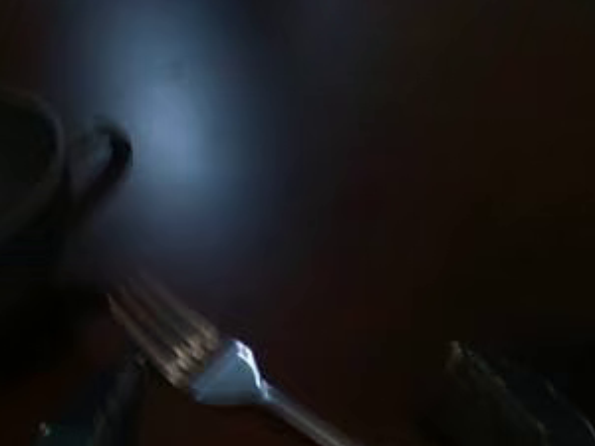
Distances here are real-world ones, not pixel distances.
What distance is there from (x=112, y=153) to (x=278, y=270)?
0.097m

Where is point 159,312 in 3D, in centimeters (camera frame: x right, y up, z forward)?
(-4.8, -3.1, 27.6)

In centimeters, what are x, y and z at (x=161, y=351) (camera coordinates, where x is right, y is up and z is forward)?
(-4.5, -4.3, 26.4)

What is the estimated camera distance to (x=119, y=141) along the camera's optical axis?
34.1cm

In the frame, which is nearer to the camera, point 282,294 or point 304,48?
point 282,294

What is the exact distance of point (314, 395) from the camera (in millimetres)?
250

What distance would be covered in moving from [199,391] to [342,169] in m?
0.116

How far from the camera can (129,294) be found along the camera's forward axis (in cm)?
28.2

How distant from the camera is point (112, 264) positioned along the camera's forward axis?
0.958ft

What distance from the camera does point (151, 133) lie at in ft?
1.135

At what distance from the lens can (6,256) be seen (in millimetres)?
231

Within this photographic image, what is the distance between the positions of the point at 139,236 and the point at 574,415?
0.761 ft

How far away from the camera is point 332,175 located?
324 mm

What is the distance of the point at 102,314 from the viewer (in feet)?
0.906

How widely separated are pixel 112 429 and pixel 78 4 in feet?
1.254

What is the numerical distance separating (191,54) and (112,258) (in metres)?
0.136

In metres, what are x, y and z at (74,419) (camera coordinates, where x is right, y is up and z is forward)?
(-0.025, -0.022, 0.087)

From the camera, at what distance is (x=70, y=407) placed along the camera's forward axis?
0.089m
